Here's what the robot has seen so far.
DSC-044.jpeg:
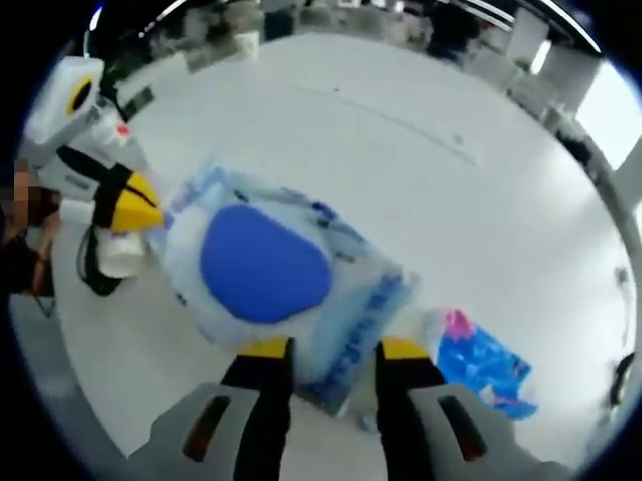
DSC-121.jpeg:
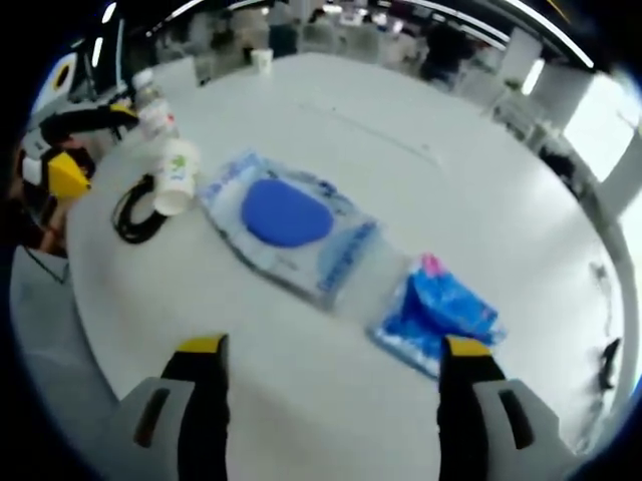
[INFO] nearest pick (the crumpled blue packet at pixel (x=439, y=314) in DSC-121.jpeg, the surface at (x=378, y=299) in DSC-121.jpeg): The crumpled blue packet at pixel (x=439, y=314) in DSC-121.jpeg
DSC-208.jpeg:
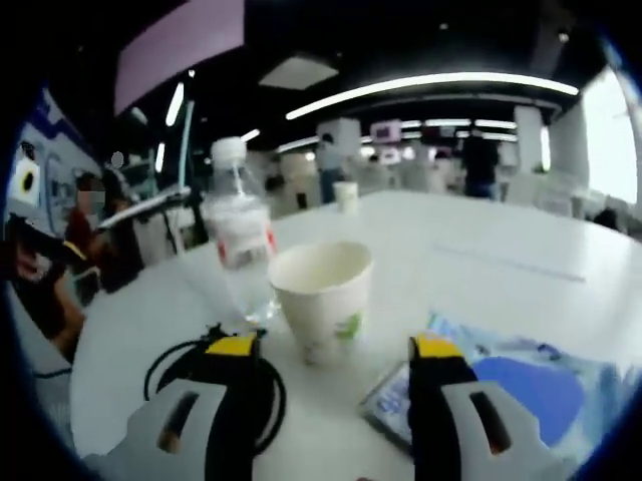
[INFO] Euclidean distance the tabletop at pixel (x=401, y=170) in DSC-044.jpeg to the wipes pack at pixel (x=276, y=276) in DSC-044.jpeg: 6.2 inches
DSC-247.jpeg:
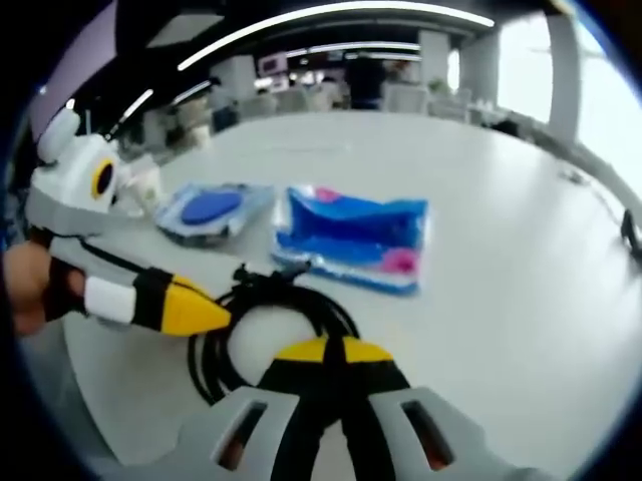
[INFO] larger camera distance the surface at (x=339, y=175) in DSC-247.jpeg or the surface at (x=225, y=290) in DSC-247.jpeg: The surface at (x=339, y=175) in DSC-247.jpeg
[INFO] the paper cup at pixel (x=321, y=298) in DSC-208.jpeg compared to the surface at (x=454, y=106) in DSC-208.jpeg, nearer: The paper cup at pixel (x=321, y=298) in DSC-208.jpeg
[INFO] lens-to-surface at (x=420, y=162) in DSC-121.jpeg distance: 12.4 inches
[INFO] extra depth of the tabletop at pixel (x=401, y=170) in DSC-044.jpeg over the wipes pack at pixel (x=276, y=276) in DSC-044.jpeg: 2.5 inches
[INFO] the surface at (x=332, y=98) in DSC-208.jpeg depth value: 145.5 inches
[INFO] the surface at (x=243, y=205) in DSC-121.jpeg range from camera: 8.8 inches
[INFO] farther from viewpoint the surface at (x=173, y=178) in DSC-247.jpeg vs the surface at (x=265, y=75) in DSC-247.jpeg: The surface at (x=265, y=75) in DSC-247.jpeg
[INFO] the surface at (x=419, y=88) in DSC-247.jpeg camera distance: 56.1 inches
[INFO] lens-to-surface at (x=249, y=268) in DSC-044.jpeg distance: 5.5 inches
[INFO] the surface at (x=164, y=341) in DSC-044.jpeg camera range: 4.9 inches
